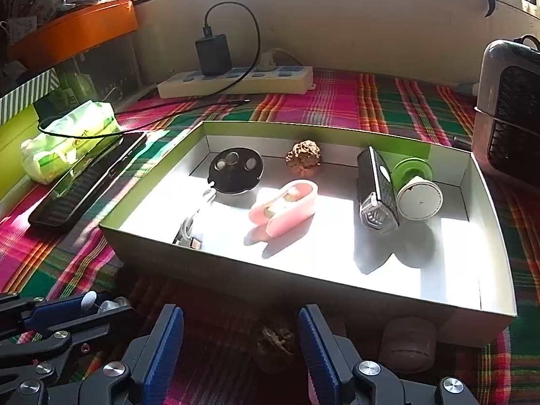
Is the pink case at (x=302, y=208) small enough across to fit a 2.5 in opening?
Yes
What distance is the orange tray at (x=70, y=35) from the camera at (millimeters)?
Depth: 348 mm.
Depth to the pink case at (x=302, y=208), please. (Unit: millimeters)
192 mm from the camera.
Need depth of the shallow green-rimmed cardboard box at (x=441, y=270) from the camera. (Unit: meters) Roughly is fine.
Around 0.15 m.
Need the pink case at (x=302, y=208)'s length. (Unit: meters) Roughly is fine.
It comes to about 0.05 m.
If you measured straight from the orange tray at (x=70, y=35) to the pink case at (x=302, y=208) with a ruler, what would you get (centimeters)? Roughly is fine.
About 48 cm apart.
